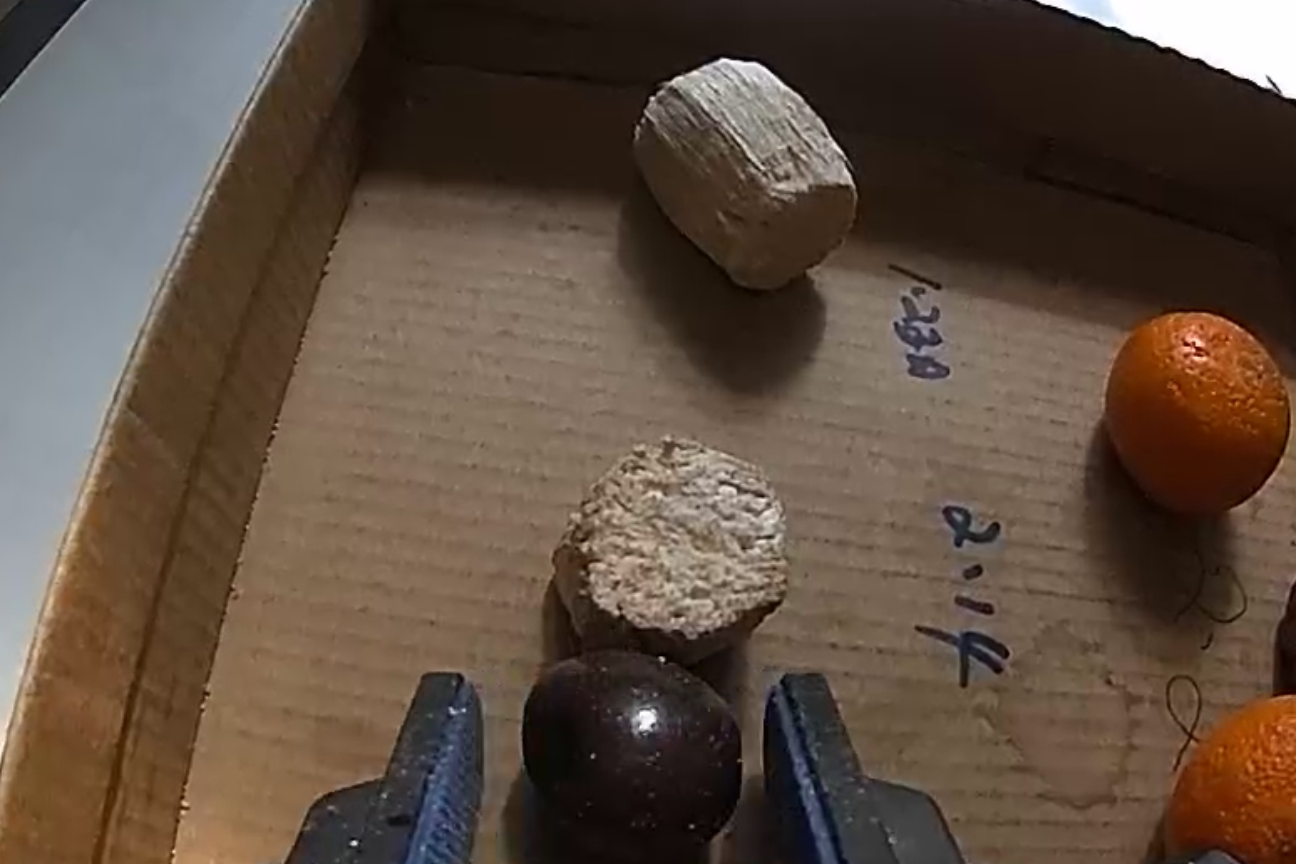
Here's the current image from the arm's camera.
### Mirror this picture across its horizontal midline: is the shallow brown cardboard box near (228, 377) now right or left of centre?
left

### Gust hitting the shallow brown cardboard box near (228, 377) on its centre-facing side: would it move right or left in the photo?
left

